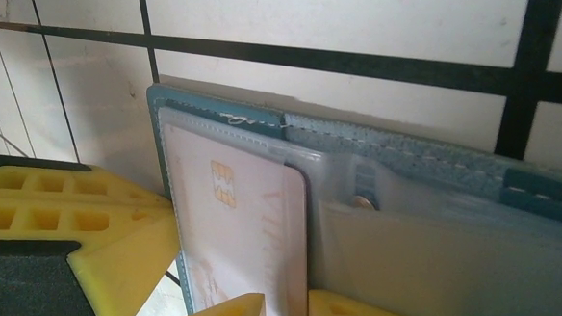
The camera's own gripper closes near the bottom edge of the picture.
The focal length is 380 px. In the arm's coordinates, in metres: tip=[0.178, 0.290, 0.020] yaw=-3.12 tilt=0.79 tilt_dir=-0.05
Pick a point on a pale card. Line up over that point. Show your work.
Pale card: pixel (234, 225)
Going straight down, the gripper lands at: (291, 307)
Error right in the image: about -0.021 m
Error up in the image: about 0.015 m
Image right, in the arm's axes = (cos(yaw), sin(yaw)) = (cos(-3.12), sin(-3.12)) = (-1.000, -0.022)
Image up, in the arm's axes = (-sin(yaw), cos(yaw)) = (0.022, -1.000)
Move = error right * image right + error up * image up = -0.021 * (-1.000, -0.022) + 0.015 * (0.022, -1.000) = (0.021, -0.015) m
Goal = tip + move = (0.178, 0.290) + (0.021, -0.015) = (0.199, 0.275) m
Distance to move = sqrt(0.021^2 + (-0.015)^2) = 0.026 m
Lined up before moving (within 0.02 m)? 0.026 >= 0.02, so no
